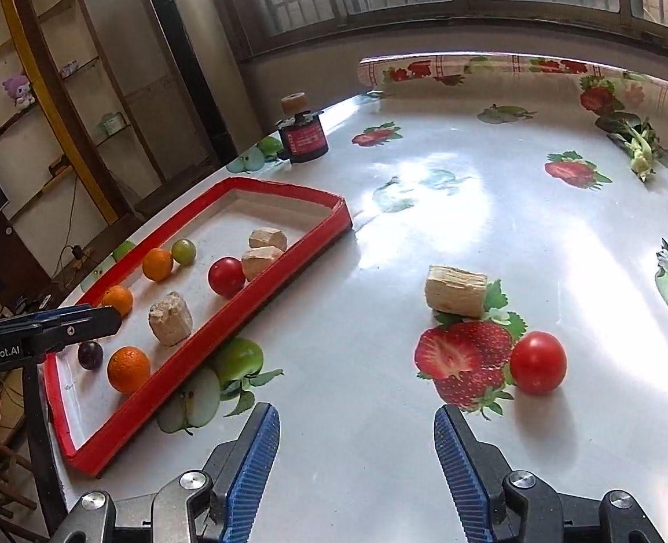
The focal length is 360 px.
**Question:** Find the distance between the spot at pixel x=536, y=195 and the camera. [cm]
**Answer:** 28.6 cm.

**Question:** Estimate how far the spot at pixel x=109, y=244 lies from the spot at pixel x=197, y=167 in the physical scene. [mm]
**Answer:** 647 mm.

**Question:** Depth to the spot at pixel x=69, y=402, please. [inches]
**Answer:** 9.7 in.

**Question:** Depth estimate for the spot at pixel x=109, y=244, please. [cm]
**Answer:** 168.1 cm.

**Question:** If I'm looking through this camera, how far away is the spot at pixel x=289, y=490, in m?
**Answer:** 0.159 m.

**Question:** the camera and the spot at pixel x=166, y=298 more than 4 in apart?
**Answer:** Yes.

